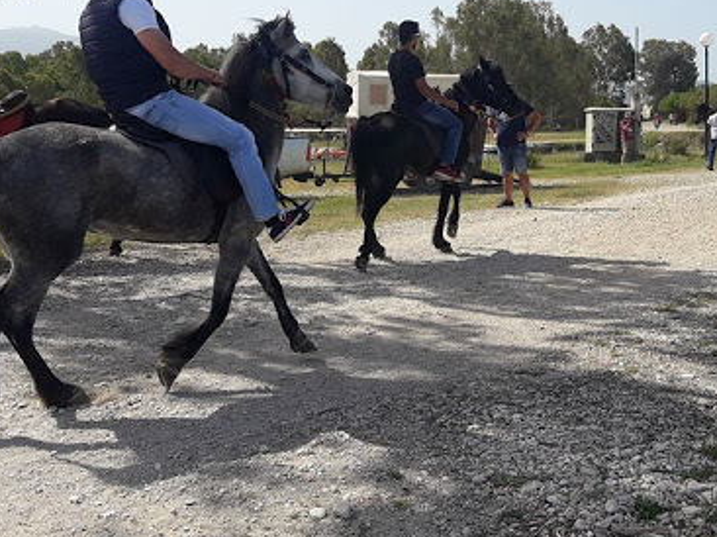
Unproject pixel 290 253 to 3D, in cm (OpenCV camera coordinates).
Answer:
(-93, -21, 1285)

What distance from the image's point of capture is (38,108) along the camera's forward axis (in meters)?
12.6

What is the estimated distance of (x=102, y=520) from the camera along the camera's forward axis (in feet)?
13.9

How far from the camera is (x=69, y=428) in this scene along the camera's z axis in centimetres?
562

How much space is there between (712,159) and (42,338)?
22610 mm

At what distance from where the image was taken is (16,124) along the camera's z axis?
11.4 meters

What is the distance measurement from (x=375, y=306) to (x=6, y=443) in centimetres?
417

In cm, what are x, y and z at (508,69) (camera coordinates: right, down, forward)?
(1087, -1442, 6494)

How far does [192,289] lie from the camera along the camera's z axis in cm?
1021

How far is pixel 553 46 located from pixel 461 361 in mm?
65668

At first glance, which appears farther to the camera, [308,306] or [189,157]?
[308,306]

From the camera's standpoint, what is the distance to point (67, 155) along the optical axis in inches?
222

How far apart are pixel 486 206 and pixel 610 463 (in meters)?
13.9

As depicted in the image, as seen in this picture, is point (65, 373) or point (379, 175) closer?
point (65, 373)

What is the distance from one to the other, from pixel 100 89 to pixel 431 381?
9.63ft

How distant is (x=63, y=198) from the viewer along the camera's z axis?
18.4 feet

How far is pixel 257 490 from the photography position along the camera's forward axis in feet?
14.6

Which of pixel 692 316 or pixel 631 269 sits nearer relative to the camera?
pixel 692 316

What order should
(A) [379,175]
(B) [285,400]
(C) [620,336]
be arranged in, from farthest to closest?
(A) [379,175]
(C) [620,336]
(B) [285,400]

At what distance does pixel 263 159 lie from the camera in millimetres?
6774

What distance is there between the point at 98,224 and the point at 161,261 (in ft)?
20.9

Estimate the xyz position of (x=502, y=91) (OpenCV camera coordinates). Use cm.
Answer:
(199, -245, 1240)

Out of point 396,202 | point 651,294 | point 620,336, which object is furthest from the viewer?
point 396,202
